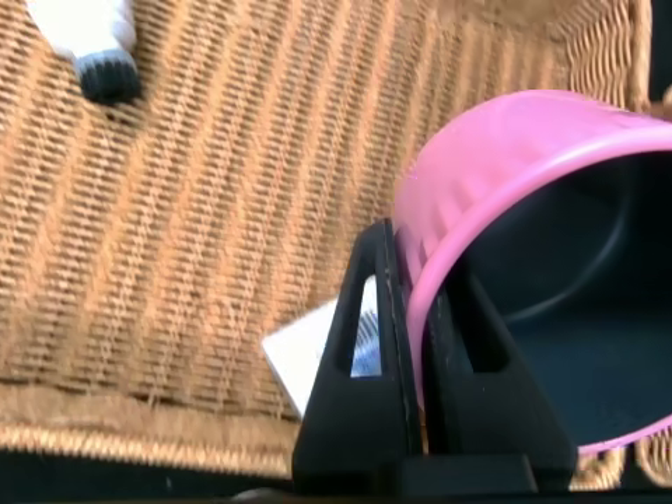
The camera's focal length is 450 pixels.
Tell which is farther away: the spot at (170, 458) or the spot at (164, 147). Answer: the spot at (164, 147)
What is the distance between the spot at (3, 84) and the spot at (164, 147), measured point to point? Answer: 3.1 inches
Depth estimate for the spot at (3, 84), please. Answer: 9.0 inches
